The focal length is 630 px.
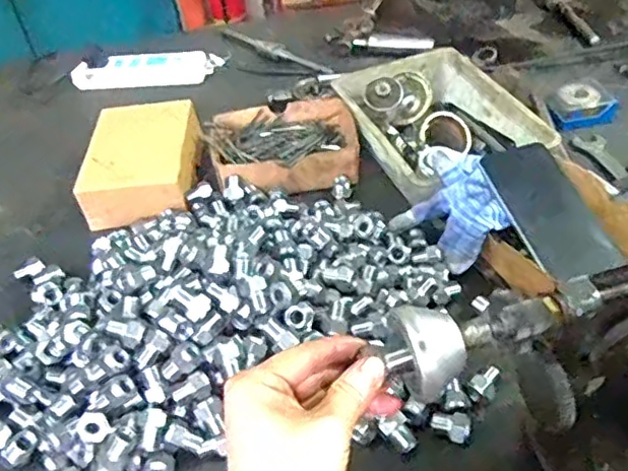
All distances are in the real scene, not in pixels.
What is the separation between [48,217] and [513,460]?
0.576 meters

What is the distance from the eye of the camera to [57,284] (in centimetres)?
63.1

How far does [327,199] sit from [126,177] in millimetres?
226

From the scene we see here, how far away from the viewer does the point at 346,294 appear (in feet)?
1.812

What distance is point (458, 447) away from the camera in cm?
47.3

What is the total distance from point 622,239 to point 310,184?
1.080 ft

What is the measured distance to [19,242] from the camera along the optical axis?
28.10 inches

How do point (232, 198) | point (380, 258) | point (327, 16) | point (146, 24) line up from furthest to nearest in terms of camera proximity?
point (146, 24)
point (327, 16)
point (232, 198)
point (380, 258)

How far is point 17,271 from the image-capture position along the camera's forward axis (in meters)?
0.663

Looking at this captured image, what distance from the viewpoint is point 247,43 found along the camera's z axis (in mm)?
1041

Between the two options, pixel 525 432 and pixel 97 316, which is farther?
pixel 97 316

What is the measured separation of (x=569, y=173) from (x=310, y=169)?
276 millimetres

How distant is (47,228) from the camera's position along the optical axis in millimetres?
729

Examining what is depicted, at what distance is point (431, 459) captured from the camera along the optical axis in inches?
18.63

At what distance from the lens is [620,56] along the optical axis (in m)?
0.924

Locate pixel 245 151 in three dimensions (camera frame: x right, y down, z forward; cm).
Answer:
(-8.2, -10.0, 74.9)

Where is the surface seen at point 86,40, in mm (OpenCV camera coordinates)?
(-790, -681, 2178)

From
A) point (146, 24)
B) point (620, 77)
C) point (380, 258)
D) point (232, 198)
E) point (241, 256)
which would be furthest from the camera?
point (146, 24)

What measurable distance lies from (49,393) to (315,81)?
1.763ft

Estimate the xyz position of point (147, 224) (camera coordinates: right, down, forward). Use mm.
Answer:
(-185, -12, 697)

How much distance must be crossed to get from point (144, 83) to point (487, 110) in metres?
0.516

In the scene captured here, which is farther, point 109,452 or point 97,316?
point 97,316

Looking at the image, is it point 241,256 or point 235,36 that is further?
point 235,36
